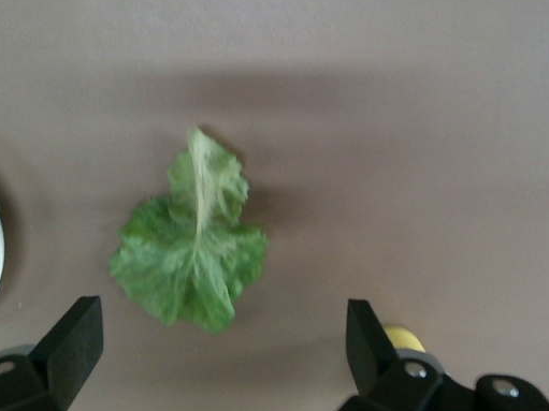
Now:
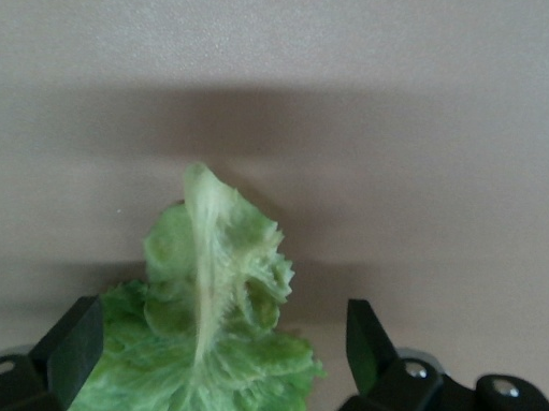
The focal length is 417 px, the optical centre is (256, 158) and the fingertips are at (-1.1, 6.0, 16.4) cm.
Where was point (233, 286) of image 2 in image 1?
[215, 193]
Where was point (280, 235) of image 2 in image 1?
[239, 165]
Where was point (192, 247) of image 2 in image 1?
[192, 171]
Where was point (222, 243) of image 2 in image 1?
[208, 168]
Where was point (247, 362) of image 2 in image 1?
[224, 234]
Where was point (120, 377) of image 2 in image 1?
[157, 245]
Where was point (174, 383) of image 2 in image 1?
[186, 247]
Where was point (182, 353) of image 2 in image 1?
[189, 231]
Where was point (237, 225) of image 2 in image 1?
[215, 159]
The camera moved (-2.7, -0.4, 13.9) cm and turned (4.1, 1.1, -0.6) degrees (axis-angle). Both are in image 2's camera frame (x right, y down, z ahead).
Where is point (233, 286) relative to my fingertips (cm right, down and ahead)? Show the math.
Match in image 1: (215, 193)
Lens distortion: small
Corrected for the turn = (215, 193) rotated by (-4.1, -1.1, 0.6) degrees = (206, 223)
Disparity in y = 223 − 286 = -63 px
Pixels from centre = 223 − 158 = 65 px
Depth = (focal length × move down − pixels from centre × move ahead) / disparity = (417 × (-0.4) − 65 × 13.9) / (-63) = (-166.8 − 903.5) / (-63) = -1070.3 / (-63) = 17.0 cm
Right of the camera = (x − centre x) × depth / focal length = (233 − 256) × 17.0 / 417 = -0.9 cm
Down from the camera = (y − centre y) × depth / focal length = (286 − 158) × 17.0 / 417 = 5.2 cm
From the fingertips = (right, down, depth) − fingertips = (-0.9, 5.2, 17.0) − (-1.1, 6.0, 16.4) = (0.2, -0.8, 0.6) cm
Is that point where the fingertips would close? maybe
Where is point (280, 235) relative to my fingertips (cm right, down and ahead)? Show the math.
Match in image 1: (239, 165)
Lens distortion: small
Corrected for the turn = (239, 165) rotated by (-4.1, -1.1, 0.6) degrees = (231, 195)
Disparity in x = 231 − 280 = -49 px
Pixels from centre = 231 − 256 = -25 px
Depth = (focal length × move right − pixels from centre × move ahead) / disparity = (417 × (-2.7) − (-25) × 13.9) / (-49) = (-1125.9 − (-347.5)) / (-49) = -778.4 / (-49) = 15.9 cm
Right of the camera = (x − centre x) × depth / focal length = (280 − 256) × 15.9 / 417 = 0.9 cm
Down from the camera = (y − centre y) × depth / focal length = (235 − 158) × 15.9 / 417 = 2.9 cm
From the fingertips = (right, down, depth) − fingertips = (0.9, 2.9, 15.9) − (-1.1, 6.0, 16.4) = (2.0, -3.1, -0.5) cm
Is that point where the fingertips would close? no
